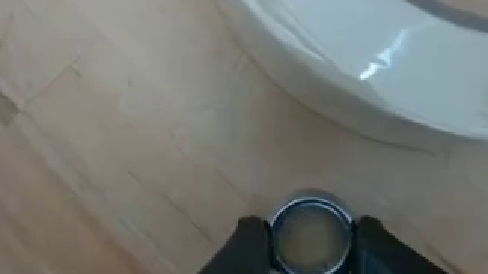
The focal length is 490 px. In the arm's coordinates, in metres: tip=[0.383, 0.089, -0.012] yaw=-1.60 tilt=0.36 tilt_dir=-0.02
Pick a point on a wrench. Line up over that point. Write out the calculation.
Wrench: pixel (309, 249)
Where the gripper would land: (311, 235)
Error right in the image ≈ -0.002 m
Error up in the image ≈ -0.001 m
Image right, in the arm's axes = (cos(yaw), sin(yaw)) = (cos(-1.60), sin(-1.60)) = (-0.029, -1.000)
Image up, in the arm's axes = (-sin(yaw), cos(yaw)) = (1.000, -0.029)
Move = error right × image right + error up × image up = -0.002 × (-0.029, -1.000) + (-0.001) × (1.000, -0.029) = (-0.001, 0.002) m
New position = tip + move = (0.383, 0.089) + (-0.001, 0.002) = (0.382, 0.091) m
Length of the move = √((-0.001)² + 0.002²) = 0.002 m
Lined up before moving (within 0.02 m)? 0.002 < 0.02, so yes
